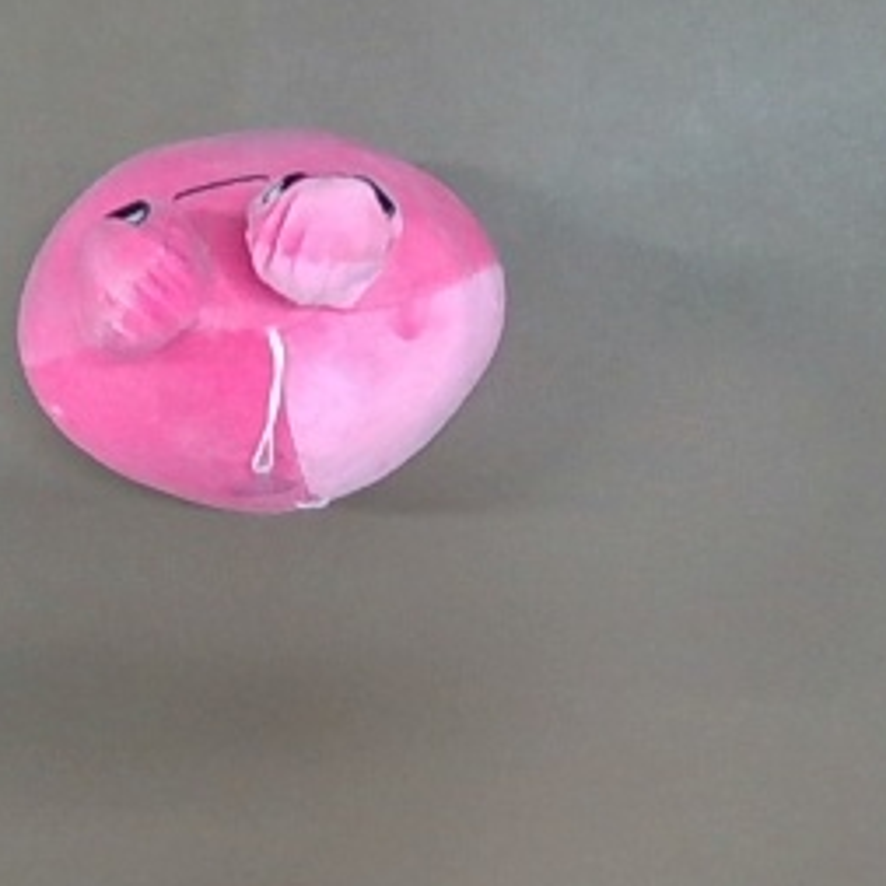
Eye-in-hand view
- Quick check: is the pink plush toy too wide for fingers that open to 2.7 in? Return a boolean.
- True
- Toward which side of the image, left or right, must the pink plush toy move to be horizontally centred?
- Right
